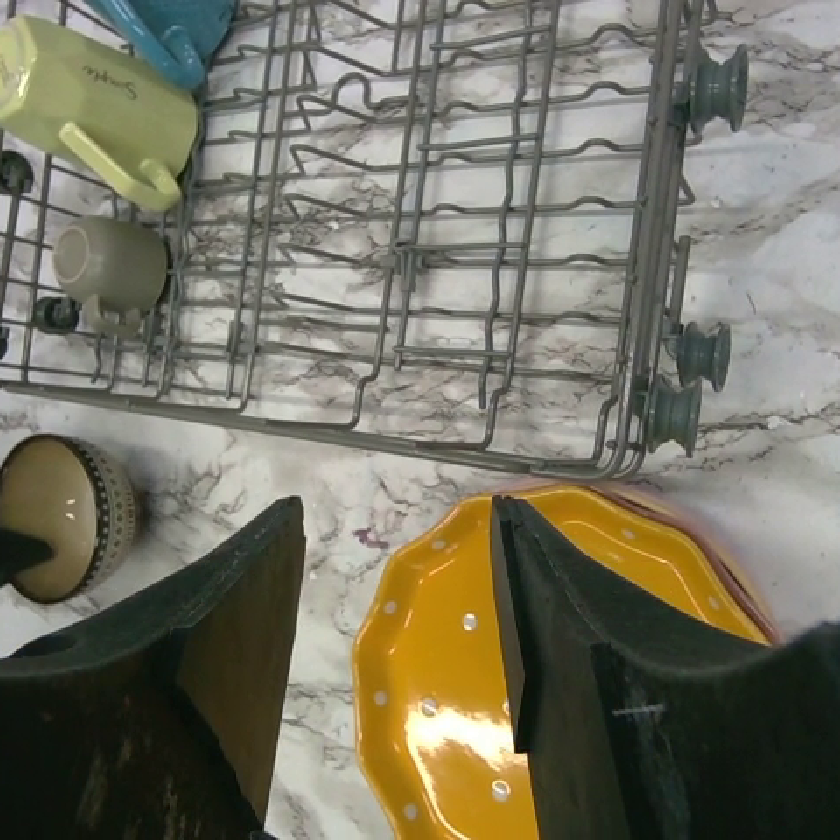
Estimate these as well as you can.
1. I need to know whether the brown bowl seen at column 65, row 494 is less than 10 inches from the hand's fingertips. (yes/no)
No
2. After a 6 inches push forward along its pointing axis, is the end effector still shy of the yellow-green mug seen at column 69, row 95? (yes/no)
Yes
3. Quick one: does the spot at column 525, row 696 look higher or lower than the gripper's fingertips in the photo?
Lower
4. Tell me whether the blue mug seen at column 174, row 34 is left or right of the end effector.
Left
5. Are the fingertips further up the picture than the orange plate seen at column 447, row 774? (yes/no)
Yes
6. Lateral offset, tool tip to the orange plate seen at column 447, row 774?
0.6 inches right
